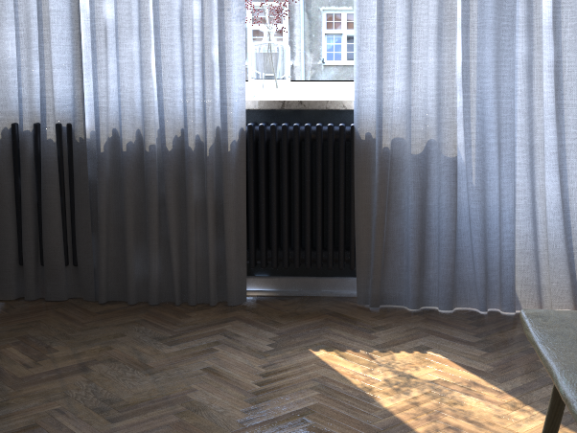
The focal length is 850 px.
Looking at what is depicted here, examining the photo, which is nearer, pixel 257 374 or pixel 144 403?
pixel 144 403

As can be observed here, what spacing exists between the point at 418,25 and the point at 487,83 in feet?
1.16

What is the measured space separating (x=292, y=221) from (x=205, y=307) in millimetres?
516

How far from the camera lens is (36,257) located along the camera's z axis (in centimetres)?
361

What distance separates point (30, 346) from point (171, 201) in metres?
0.79

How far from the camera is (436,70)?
329cm

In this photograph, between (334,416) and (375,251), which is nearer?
(334,416)

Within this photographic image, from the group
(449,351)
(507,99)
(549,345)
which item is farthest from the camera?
(507,99)

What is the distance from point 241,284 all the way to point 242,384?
0.92 m

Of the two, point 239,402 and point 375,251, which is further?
point 375,251

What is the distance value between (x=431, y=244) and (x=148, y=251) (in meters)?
1.15

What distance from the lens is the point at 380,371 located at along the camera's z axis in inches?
107

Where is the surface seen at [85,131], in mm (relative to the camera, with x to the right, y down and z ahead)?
(-811, -340, 3440)

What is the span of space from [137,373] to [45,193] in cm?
109

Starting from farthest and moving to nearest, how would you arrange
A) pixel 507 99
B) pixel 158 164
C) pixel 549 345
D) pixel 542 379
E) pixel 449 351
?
pixel 158 164 → pixel 507 99 → pixel 449 351 → pixel 542 379 → pixel 549 345

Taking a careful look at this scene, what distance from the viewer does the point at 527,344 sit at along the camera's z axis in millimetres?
2973

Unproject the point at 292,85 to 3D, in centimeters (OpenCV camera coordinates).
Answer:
(2, -57, 372)

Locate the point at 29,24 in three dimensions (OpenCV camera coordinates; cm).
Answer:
(-104, -77, 346)

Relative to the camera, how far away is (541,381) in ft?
8.57

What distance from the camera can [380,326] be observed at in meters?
3.21

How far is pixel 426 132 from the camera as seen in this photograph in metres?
3.32

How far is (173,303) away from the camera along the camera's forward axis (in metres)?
3.56

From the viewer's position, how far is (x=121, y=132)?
11.2 ft
